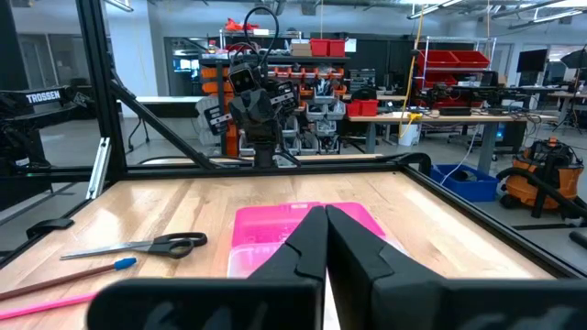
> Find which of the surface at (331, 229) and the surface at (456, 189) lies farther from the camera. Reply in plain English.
Probably the surface at (456, 189).
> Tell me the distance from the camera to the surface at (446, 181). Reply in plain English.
Somewhere near 2.31 m.
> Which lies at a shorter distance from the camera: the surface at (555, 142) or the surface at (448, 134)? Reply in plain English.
The nearer one is the surface at (555, 142).
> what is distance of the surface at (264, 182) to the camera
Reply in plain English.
It's about 0.67 m away.
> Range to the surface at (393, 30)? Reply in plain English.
About 4.30 m.
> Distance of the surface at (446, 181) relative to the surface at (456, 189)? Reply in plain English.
Just about 0.09 m.
